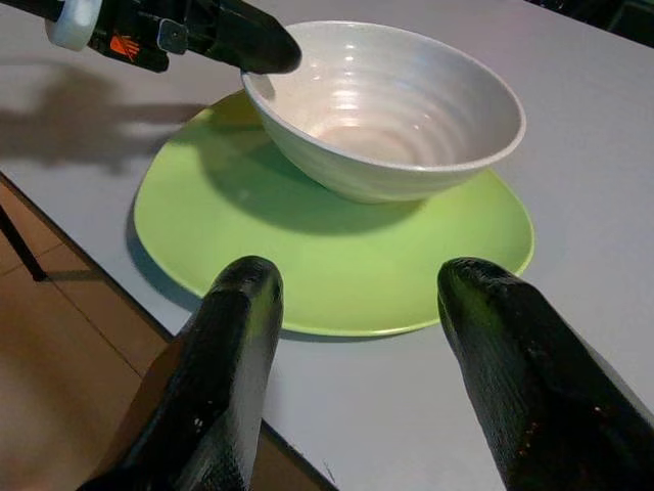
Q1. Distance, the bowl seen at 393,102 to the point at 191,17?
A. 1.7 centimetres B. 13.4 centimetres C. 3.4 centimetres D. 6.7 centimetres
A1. B.

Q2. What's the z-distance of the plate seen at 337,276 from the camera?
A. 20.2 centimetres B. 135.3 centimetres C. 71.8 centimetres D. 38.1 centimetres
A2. A.

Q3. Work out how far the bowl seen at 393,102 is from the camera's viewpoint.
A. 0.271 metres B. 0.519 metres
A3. A.

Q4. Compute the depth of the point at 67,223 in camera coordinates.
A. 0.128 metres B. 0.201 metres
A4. B.

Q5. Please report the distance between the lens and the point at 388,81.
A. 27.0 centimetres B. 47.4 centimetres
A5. A.

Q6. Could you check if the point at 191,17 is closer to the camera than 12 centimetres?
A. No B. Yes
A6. A.

